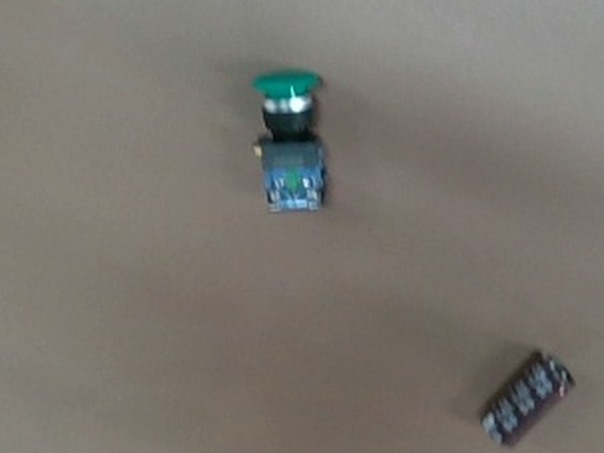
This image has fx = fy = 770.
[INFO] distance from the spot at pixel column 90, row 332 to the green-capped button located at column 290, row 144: 20.6 cm
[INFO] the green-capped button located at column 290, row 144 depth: 45.9 cm
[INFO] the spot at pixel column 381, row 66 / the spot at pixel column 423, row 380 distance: 20.8 cm
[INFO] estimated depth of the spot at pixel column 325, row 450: 54.4 cm
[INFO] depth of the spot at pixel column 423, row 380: 51.6 cm
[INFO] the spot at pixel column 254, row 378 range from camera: 53.7 cm
